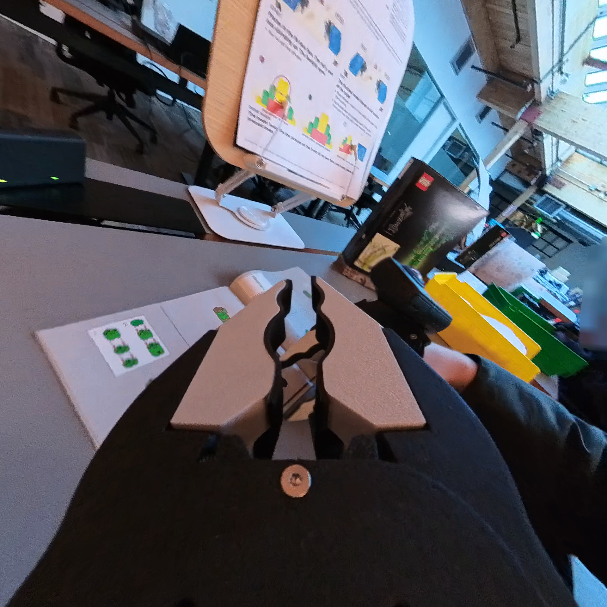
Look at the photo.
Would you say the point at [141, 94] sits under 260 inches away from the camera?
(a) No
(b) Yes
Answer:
(b) Yes
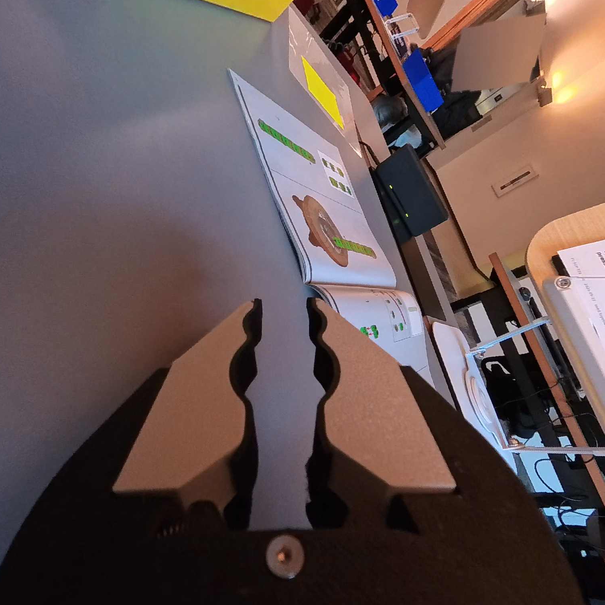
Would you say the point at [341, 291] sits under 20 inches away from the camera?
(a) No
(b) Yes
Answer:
(b) Yes
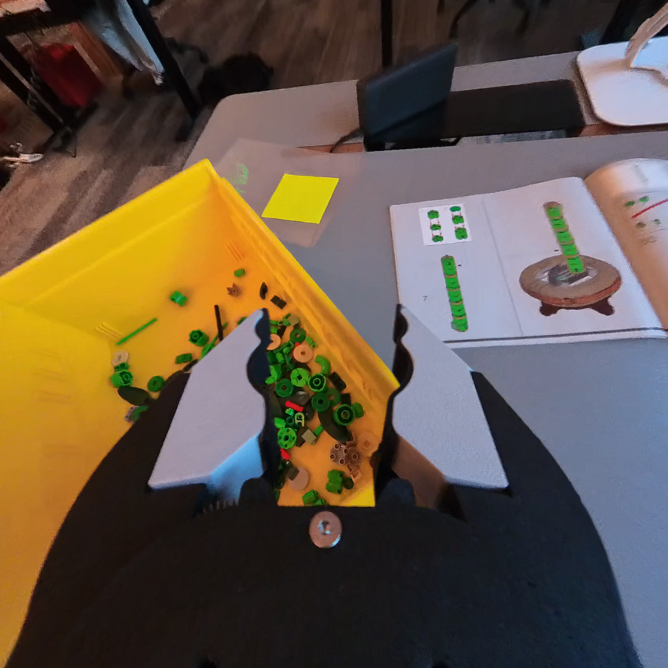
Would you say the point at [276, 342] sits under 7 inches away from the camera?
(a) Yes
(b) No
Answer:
(b) No
